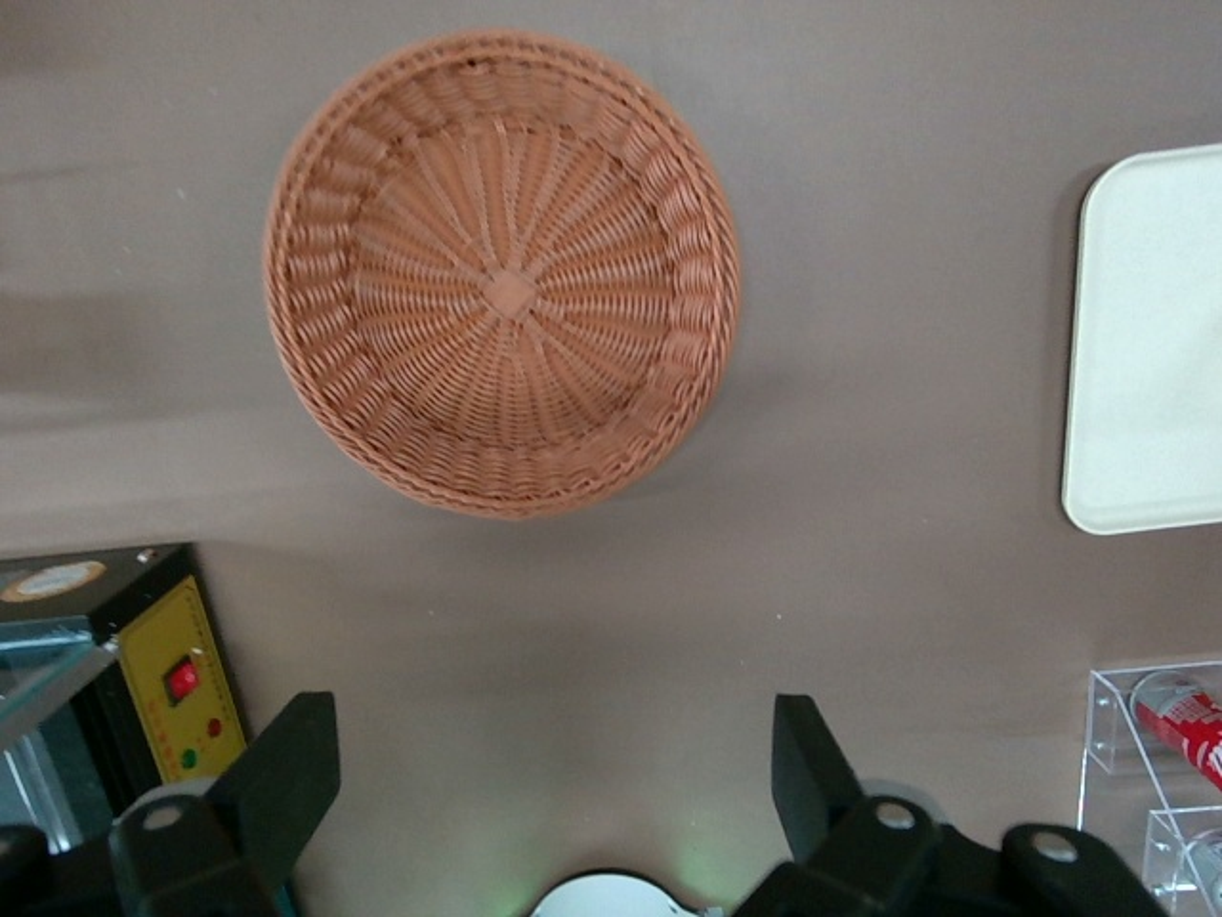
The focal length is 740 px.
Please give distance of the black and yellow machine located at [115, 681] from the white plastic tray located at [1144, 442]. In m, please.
0.723 m
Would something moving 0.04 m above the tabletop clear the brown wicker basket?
No
